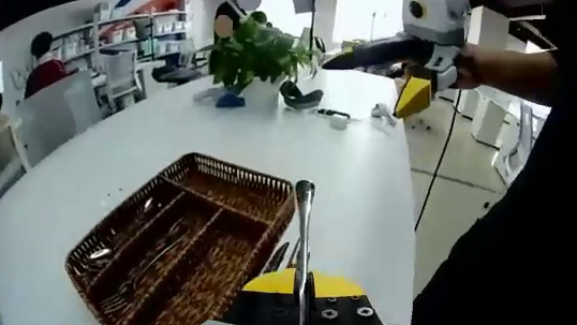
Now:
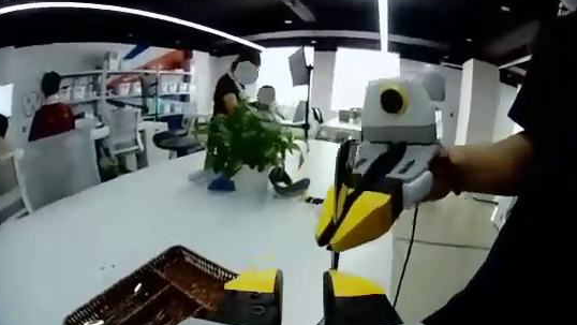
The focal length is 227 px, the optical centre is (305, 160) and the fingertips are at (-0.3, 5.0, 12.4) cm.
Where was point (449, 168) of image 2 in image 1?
[472, 67]
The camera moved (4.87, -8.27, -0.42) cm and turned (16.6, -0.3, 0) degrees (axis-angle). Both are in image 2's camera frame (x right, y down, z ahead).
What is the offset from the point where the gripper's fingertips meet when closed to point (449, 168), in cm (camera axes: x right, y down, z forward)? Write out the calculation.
Same point in image 1: (472, 67)
Lens distortion: too large to triangulate
Depth ≈ 22.5 cm
Right of the camera ≈ 16.8 cm
Down from the camera ≈ 0.9 cm
From the fingertips = (right, down, depth) - fingertips = (16.8, 0.9, 22.5) - (-0.3, 5.0, 12.4) = (17.1, -4.1, 10.1) cm
Between the fingers? no
